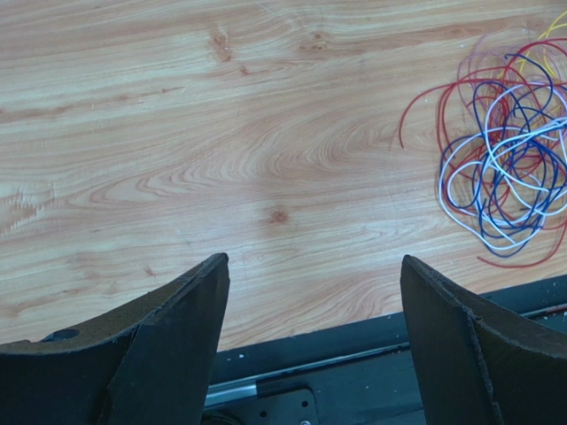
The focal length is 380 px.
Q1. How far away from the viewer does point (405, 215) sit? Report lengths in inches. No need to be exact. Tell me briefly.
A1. Estimated at 15 in.

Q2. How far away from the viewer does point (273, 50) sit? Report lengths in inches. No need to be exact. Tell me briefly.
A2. Estimated at 14 in.

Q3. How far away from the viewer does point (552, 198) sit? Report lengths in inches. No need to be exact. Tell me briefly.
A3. Estimated at 14 in.

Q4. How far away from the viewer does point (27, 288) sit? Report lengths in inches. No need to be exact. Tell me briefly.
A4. Estimated at 14 in.

